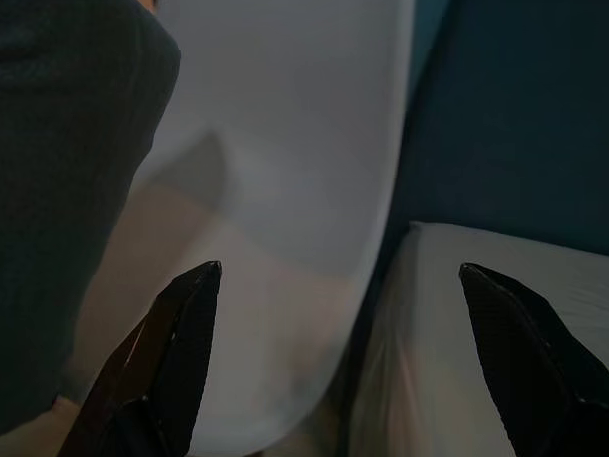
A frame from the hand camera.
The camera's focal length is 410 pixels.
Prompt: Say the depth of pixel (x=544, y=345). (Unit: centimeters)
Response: 7.7 cm from the camera.

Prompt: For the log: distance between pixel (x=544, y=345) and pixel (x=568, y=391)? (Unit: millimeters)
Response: ~10 mm

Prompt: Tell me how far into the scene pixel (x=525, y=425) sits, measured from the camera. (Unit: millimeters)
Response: It's roughly 81 mm from the lens.

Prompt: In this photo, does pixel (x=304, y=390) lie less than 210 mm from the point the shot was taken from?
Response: No.

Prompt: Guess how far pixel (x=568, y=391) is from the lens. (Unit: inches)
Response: Depth: 2.7 in.

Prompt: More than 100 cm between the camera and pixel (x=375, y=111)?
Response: No.

